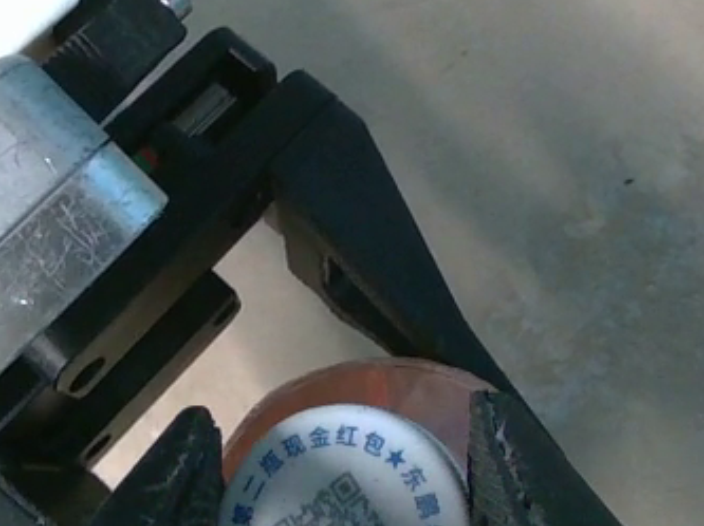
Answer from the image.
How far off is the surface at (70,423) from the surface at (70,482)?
1.5 cm
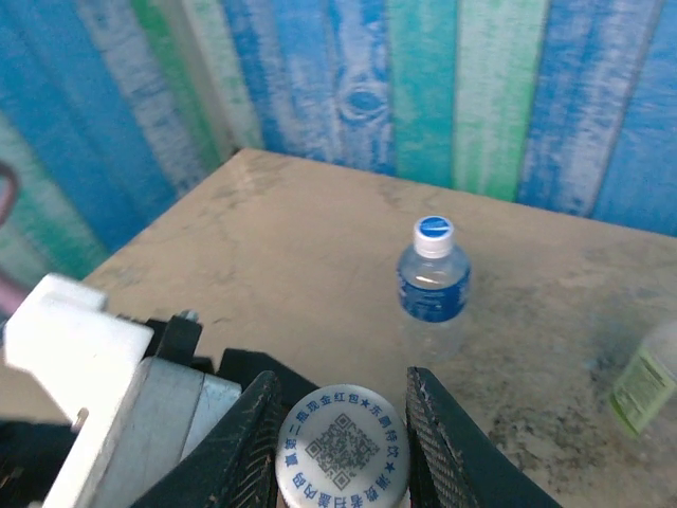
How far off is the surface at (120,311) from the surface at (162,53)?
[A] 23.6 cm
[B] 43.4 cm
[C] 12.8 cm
[B]
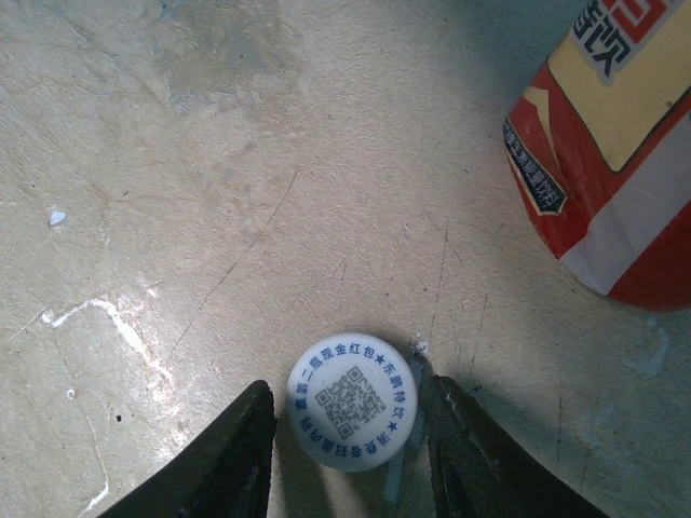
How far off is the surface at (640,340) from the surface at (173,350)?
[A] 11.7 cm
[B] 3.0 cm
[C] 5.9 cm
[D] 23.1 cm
[A]
